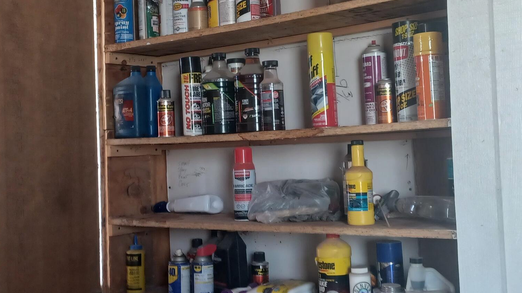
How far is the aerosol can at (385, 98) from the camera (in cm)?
179.0
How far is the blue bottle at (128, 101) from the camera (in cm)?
251.0
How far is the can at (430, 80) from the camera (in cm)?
174.9
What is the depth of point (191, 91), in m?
2.247
